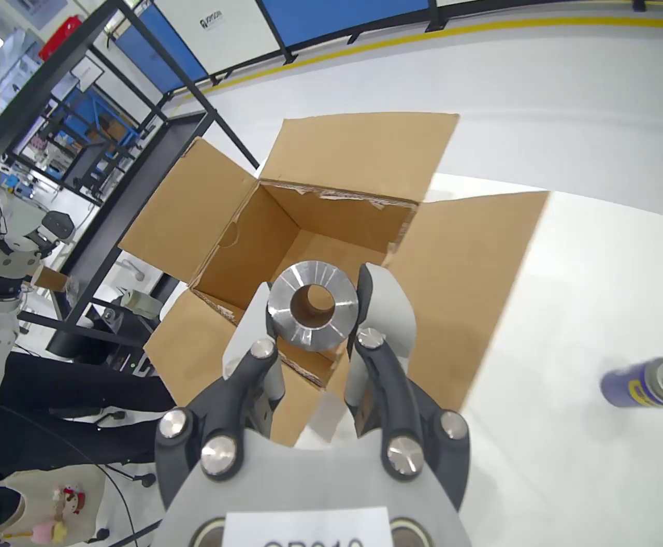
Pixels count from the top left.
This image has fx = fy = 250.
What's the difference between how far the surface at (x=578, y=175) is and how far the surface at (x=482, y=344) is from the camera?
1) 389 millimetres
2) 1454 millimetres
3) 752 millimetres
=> 3
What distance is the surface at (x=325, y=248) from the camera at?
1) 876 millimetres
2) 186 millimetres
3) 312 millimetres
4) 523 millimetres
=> 4
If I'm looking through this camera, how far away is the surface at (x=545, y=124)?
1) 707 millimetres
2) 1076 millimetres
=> 2
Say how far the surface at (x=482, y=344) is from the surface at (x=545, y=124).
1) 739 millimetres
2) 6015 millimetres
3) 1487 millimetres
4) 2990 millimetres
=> 3
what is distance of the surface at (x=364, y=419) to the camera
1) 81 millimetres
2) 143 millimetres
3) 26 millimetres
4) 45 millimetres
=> 1
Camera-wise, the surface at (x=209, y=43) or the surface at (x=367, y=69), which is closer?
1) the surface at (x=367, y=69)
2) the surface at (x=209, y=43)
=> 1
